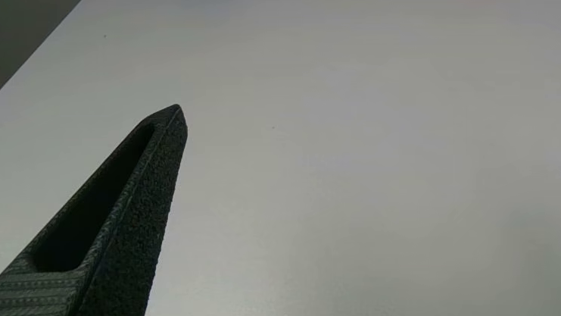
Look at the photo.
Camera distance of the spot at (434, 45)? (in cm) Leave out the unit. 37.6
Of the spot at (210, 59) and the spot at (29, 289), which lies nearer to the camera? spot at (29, 289)
depth from camera for the spot at (236, 139)
(in cm) Leave out the unit. 33.0
Say the depth of the spot at (179, 17). (in cm) Leave out the unit. 46.6
What's the depth to the spot at (547, 65)? (in cm) Leave out the unit. 33.8
Estimate how far from the lens the spot at (481, 138) is. (in cm) Leave out the unit. 29.5
